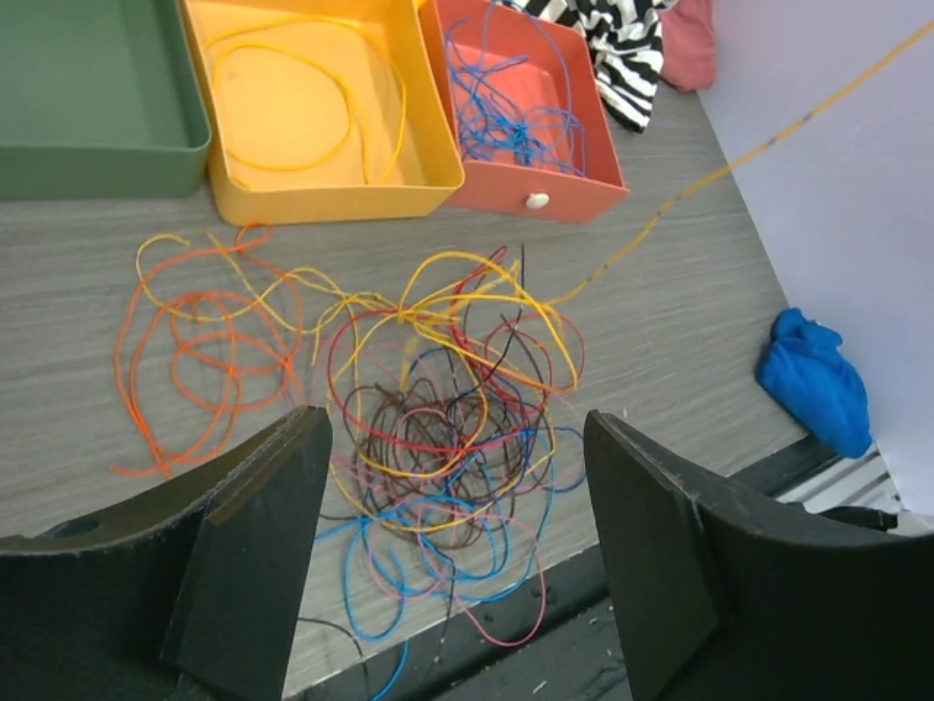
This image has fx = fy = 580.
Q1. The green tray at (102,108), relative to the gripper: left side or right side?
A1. left

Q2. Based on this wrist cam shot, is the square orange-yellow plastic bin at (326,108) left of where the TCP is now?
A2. Yes.

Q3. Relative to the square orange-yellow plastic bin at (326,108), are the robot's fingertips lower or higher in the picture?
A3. Lower.

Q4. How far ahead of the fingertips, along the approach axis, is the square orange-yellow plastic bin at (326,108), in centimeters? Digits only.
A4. 38.4

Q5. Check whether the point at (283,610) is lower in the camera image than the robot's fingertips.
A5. Yes.

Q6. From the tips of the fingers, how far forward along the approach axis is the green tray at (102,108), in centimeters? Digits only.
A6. 30.4

